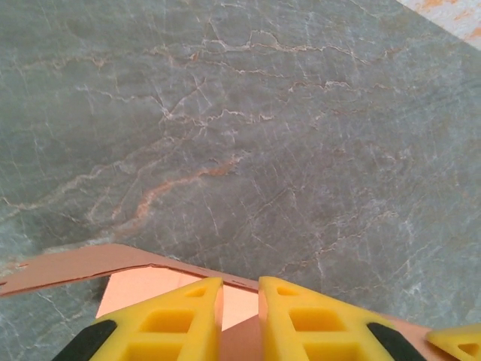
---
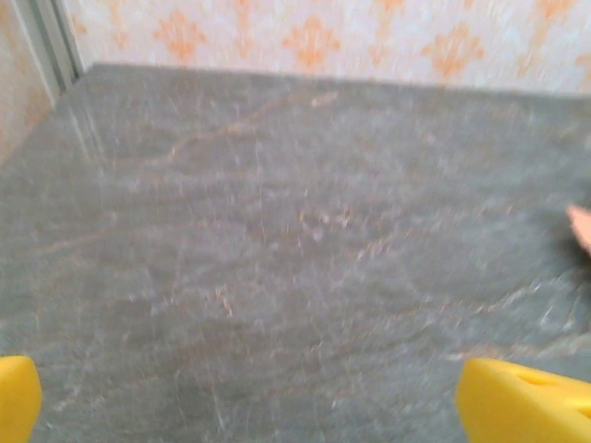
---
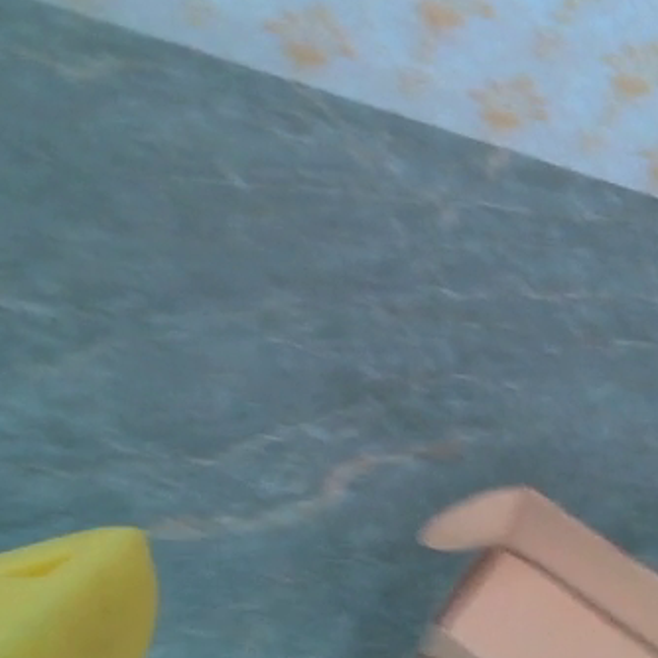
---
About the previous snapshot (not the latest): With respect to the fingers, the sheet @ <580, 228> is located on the right.
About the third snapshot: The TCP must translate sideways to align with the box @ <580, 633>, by 4.3 centimeters right.
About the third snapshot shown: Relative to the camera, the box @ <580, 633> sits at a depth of 26.1 centimeters.
